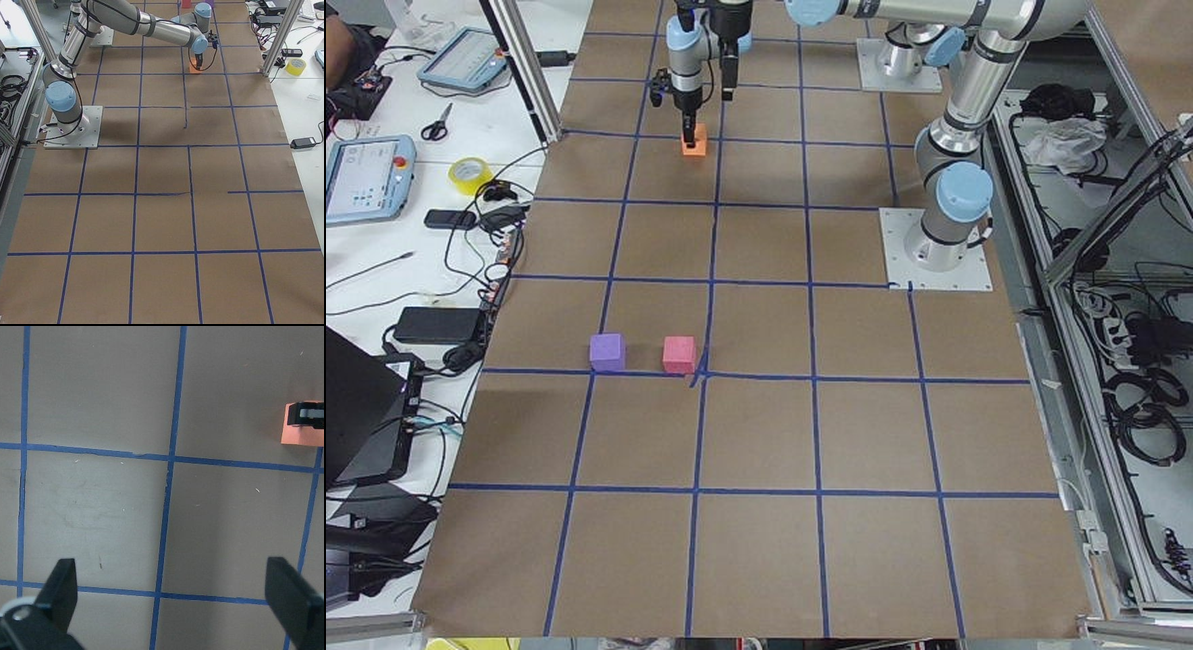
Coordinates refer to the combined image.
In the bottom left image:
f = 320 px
Work out how far left or right the orange block at pixel (311,432) is from the claw. A rough figure will do.
Answer: Should be 0.22 m right.
What's the forward offset of the orange block at pixel (311,432) from the fingertips along the tool axis? A rough figure will do.
Answer: Around 0.31 m to go.
Using the camera on my hand, how far up or down is the orange block at pixel (311,432) from where I point? A rough figure will do.
Answer: Looks like 0.05 m up.
